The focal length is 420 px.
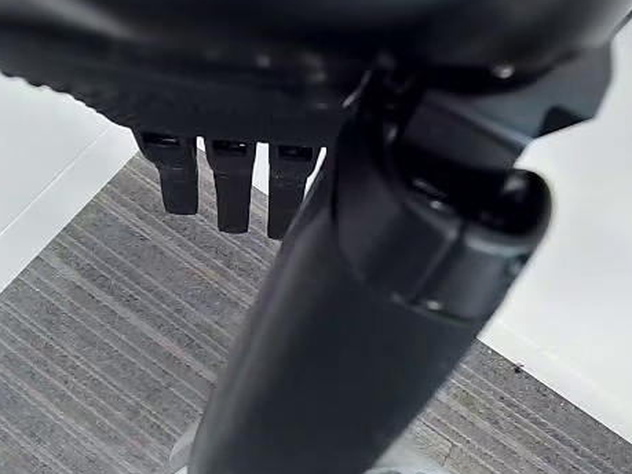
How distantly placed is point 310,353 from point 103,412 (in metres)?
0.64

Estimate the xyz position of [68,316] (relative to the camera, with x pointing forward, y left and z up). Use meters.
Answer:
(0.618, 0.378, -0.121)

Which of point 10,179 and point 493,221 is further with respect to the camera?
point 10,179

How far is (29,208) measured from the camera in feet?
1.90

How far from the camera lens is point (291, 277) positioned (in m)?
0.07

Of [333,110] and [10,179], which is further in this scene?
[10,179]

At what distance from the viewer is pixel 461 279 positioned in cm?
5.6

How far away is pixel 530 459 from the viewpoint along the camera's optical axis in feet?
2.12

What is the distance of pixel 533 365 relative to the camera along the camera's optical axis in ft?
2.20

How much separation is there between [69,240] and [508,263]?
0.74 metres

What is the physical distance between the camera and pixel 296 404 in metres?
0.07

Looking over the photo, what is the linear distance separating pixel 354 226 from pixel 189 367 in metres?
0.63

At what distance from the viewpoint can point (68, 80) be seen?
59 millimetres

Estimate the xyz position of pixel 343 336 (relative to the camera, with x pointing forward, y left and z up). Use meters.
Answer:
(0.063, -0.004, -0.015)

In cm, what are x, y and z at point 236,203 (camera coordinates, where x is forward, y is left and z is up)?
(14.9, 2.9, 1.2)

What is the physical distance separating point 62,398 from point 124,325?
0.414 feet

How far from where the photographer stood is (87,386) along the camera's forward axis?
1.930 ft

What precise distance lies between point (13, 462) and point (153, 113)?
27.47 inches

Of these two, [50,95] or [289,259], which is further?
[50,95]

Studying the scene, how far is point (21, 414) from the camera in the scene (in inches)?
22.29
